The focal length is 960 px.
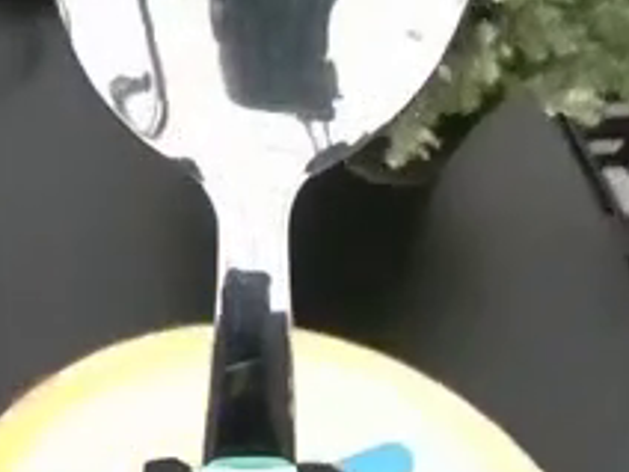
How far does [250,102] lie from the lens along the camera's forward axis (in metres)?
0.12

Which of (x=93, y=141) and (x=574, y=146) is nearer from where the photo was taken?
(x=93, y=141)

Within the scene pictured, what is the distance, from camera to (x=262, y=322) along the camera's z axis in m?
0.11

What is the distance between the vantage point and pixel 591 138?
0.56 meters

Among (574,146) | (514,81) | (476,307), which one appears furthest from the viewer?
(574,146)

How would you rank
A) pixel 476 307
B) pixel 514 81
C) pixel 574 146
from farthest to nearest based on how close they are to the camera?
pixel 574 146 > pixel 476 307 > pixel 514 81

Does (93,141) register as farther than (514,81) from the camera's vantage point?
Yes

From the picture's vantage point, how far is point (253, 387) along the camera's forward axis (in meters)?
0.10

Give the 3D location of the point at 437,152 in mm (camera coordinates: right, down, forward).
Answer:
(59, -40, 499)

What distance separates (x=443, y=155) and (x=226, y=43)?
15.19 inches

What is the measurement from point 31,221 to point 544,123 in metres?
0.28

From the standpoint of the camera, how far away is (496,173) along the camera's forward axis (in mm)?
513

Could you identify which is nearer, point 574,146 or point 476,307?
point 476,307

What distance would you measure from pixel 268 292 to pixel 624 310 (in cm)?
40.0

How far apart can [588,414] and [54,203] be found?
25.6 cm

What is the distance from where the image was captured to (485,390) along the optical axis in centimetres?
43.3

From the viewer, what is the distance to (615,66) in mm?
385

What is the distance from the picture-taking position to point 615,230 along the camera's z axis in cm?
50.9

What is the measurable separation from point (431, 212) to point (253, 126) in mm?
372

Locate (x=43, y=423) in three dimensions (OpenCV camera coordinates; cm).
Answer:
(-10.2, 7.0, 34.6)

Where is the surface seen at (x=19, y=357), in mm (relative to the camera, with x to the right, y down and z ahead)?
(-122, 50, 383)

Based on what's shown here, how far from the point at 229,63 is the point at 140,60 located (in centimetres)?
1.1

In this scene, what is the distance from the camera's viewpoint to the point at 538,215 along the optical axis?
502 millimetres
